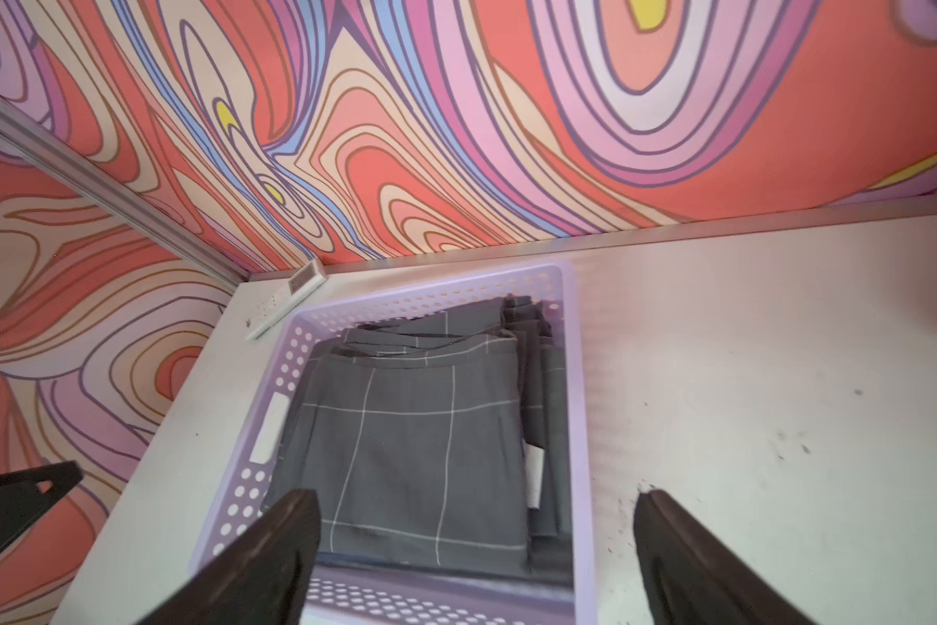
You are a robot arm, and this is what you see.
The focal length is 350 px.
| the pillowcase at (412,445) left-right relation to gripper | Left |
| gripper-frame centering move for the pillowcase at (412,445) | Left by 69 millimeters, then down by 154 millimeters |
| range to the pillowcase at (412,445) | 317 millimeters |
